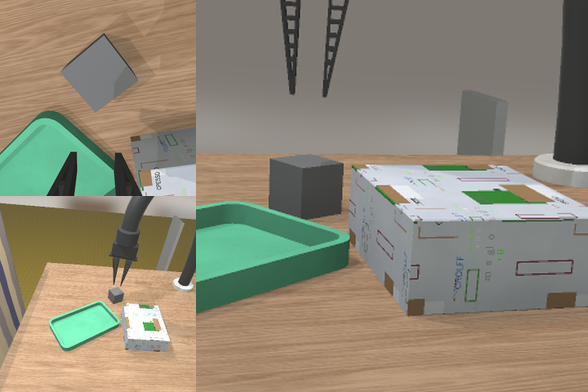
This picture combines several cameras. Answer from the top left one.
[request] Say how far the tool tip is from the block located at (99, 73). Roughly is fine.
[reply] 7 centimeters
